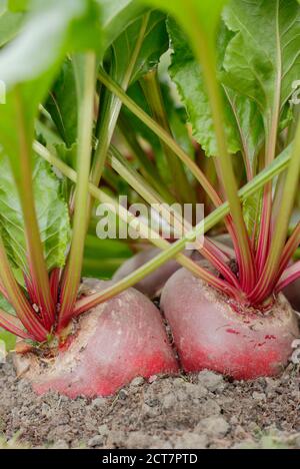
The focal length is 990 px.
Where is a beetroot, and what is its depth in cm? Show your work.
Position in the image: (105, 350)
Edge pixels: (31, 382), (161, 324)
Span in the image = √((161 − 31)² + (382 − 324)²) = 142 px
Real span ≈ 10.3 cm
Distance = focal length × real span ÷ span in the image = 990 × 10.3 ÷ 142 = 71.8 cm
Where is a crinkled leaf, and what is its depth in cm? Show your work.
Position in the image: (197, 95)
Edge pixels: (168, 20), (230, 152)
Span in the image = √((230 − 168)² + (152 − 20)²) = 146 px
Real span ≈ 10.6 cm
Distance = focal length × real span ÷ span in the image = 990 × 10.6 ÷ 146 = 71.9 cm
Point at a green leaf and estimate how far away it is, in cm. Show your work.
Position in the image: (145, 51)
Edge pixels: (115, 80), (164, 15)
Span in the image = √((164 − 115)² + (80 − 15)²) = 81 px
Real span ≈ 6.0 cm
Distance = focal length × real span ÷ span in the image = 990 × 6.0 ÷ 81 = 73.3 cm
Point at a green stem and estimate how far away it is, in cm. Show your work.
Position in the image: (79, 194)
Edge pixels: (63, 325), (91, 52)
Span in the image = √((91 − 63)² + (325 − 52)²) = 274 px
Real span ≈ 18.3 cm
Distance = focal length × real span ÷ span in the image = 990 × 18.3 ÷ 274 = 66.1 cm
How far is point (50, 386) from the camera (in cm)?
70.5
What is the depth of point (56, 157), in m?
0.710
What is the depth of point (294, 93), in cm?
72.2
